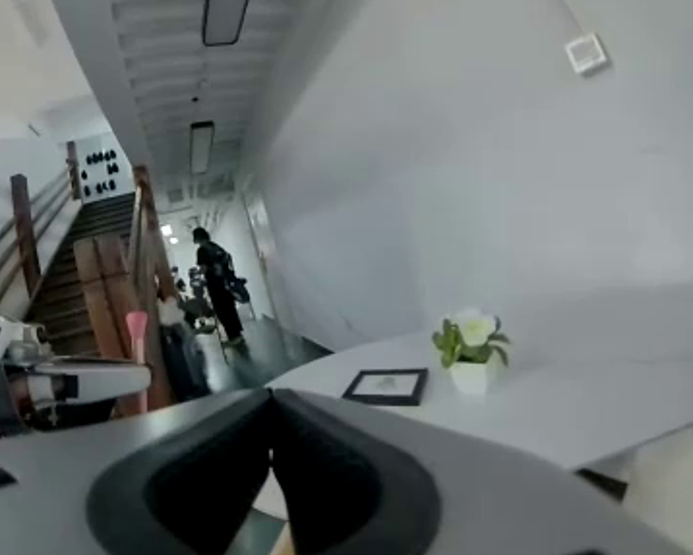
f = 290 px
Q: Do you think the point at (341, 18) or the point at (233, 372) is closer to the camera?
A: The point at (341, 18).
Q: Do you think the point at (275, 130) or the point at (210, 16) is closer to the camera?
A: The point at (210, 16).
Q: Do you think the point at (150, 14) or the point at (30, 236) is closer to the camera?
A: The point at (150, 14).
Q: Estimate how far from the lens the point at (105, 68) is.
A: 1.063m.
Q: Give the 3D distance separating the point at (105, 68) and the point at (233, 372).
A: 2.784m.
